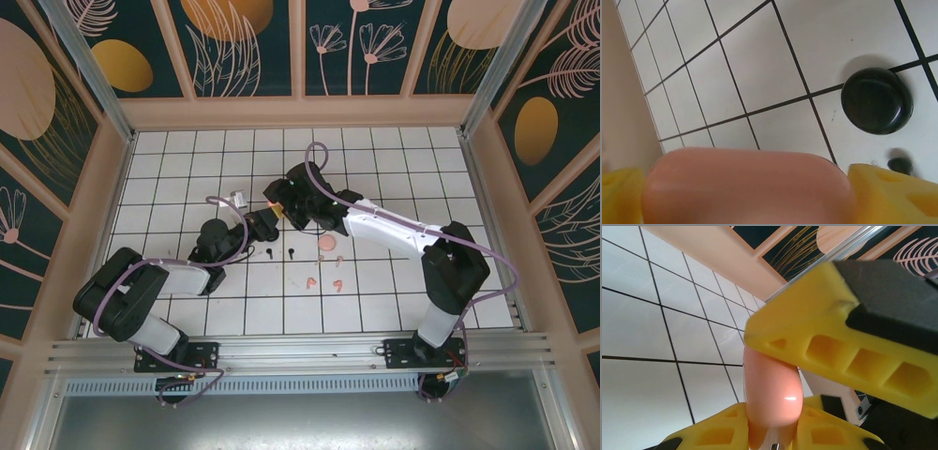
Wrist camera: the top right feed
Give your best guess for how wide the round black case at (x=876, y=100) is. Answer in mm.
49
